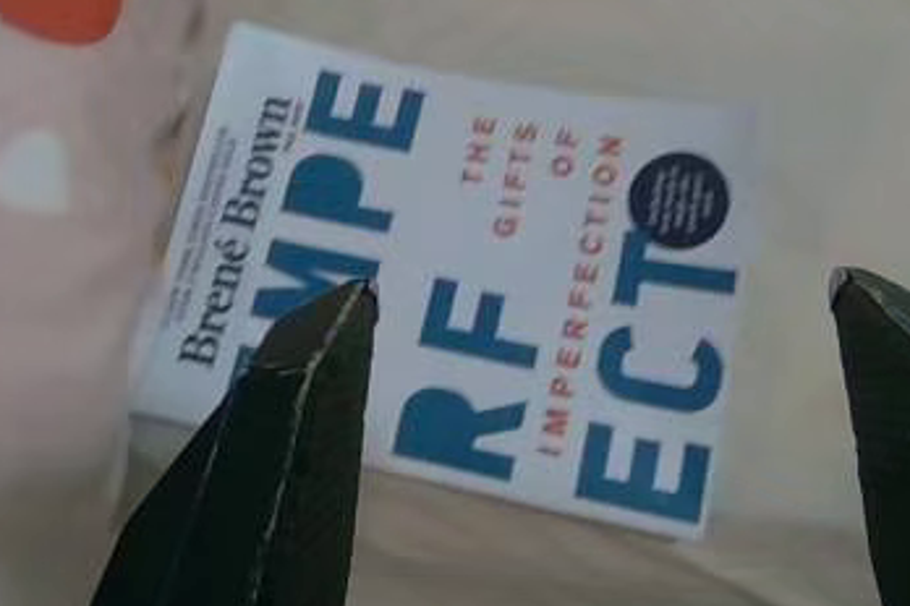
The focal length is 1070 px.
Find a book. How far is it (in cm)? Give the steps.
Location: (553, 244)
Edge pixels: (173, 232), (735, 326)
Size in the image = sqrt((735 - 173)**2 + (326 - 232)**2) = 570 px
Physical size ~ 18.6 cm
Distance from the camera = focal length * physical size / size in the image = 1070 * 18.6 / 570 = 34.9 cm
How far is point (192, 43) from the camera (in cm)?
36.7
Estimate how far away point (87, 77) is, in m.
0.32
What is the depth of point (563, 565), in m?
0.34
